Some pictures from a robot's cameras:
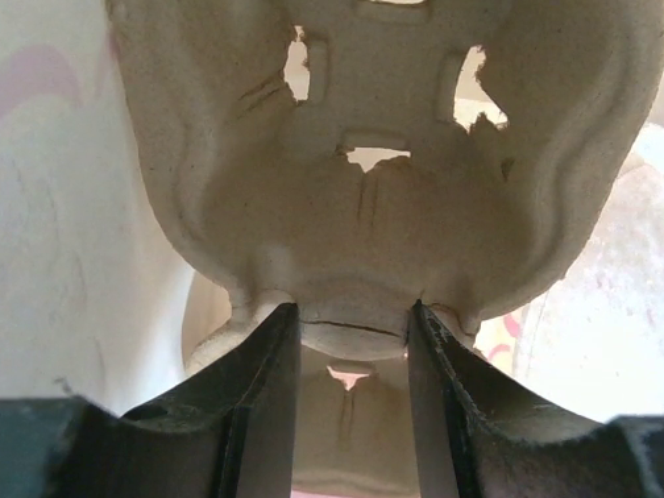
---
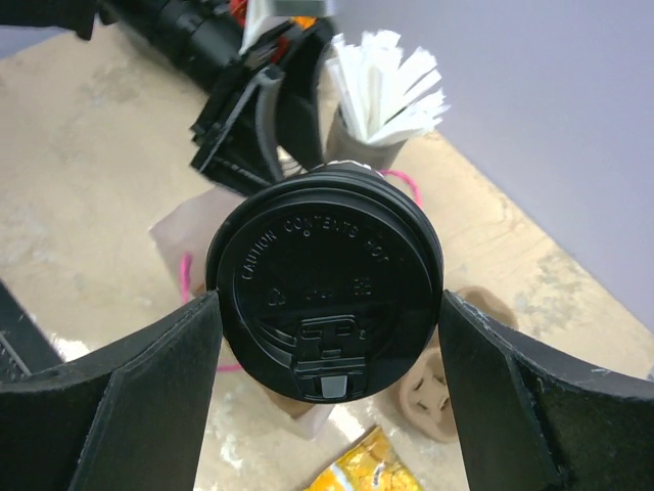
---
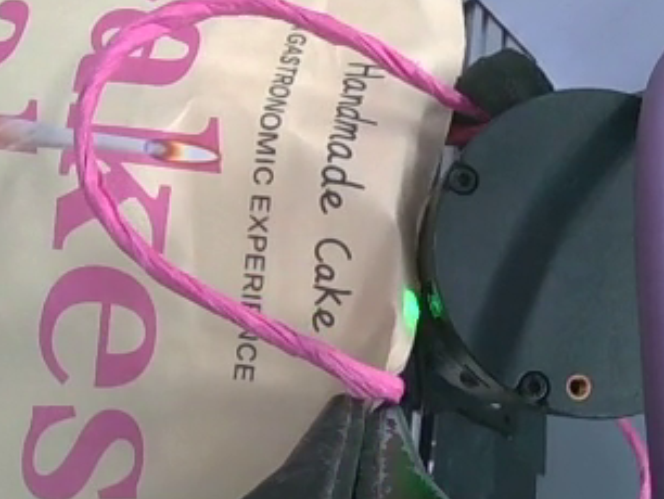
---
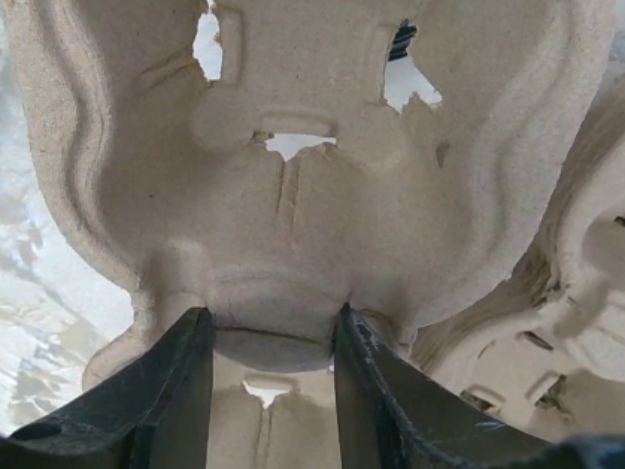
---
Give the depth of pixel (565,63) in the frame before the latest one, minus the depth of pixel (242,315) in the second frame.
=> 67.2 centimeters.
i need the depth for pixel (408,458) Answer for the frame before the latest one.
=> 10.9 centimeters.
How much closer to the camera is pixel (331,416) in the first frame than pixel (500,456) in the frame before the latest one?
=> 43.1 centimeters.
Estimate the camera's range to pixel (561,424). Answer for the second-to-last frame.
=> 66.4 centimeters.
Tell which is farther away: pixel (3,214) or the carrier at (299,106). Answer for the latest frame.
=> Pixel (3,214).
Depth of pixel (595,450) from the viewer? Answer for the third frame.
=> 69.2 centimeters.
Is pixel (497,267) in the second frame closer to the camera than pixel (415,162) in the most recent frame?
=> No.
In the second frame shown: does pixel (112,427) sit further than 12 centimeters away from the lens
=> No.
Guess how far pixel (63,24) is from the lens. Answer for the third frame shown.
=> 16.8 centimeters.
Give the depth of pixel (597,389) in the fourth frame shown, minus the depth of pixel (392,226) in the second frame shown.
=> 13.9 centimeters.
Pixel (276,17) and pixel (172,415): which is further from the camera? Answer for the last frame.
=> Pixel (276,17).
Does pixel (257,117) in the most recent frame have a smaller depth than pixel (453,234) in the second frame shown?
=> Yes.
